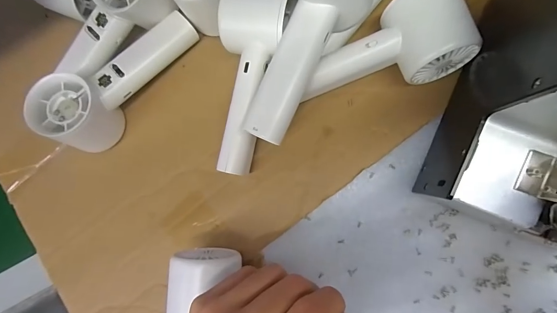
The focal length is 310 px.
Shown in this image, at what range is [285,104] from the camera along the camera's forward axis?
0.228m

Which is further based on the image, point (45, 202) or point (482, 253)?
point (45, 202)

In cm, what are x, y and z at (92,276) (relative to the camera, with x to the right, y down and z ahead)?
(-18.1, 11.7, 29.7)

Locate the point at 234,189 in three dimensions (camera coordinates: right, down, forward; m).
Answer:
(-0.040, 0.031, 0.278)

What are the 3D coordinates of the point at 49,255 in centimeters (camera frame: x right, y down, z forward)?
(-23.0, 10.0, 30.8)

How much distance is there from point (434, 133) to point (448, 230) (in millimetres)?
82

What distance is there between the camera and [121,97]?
0.283 m

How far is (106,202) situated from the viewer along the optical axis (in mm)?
305

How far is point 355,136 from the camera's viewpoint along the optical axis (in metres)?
0.262

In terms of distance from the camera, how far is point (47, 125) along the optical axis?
0.267m

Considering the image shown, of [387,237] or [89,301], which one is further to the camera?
[89,301]

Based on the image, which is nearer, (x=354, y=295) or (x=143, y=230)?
(x=354, y=295)

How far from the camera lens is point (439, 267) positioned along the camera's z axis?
25.0cm

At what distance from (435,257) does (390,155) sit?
9.3 cm

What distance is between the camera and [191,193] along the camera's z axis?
0.289 meters

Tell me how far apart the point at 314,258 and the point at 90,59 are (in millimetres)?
273

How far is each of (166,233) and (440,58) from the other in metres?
0.272

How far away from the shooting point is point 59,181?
1.032 feet

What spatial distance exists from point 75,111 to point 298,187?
20.1 centimetres

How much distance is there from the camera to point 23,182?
1.073 feet

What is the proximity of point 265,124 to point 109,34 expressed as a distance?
0.178 m
